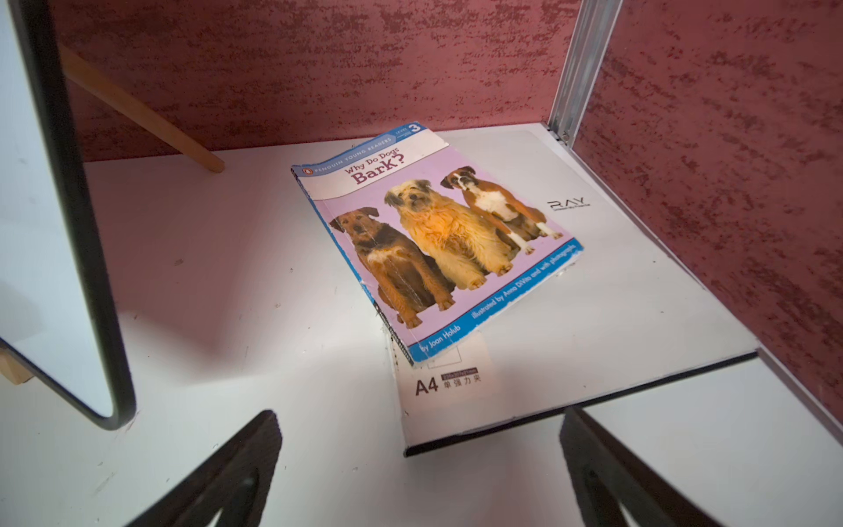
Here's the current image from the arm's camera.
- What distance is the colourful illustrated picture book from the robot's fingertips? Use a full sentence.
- The straight-line distance between the gripper tips and the colourful illustrated picture book is 5.9 inches.
